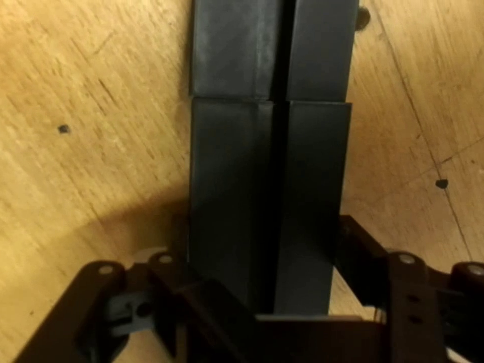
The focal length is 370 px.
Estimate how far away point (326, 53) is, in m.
0.145
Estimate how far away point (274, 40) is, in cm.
14.6
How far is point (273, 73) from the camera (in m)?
0.148
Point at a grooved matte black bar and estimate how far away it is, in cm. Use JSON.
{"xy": [325, 16], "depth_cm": 14.2}
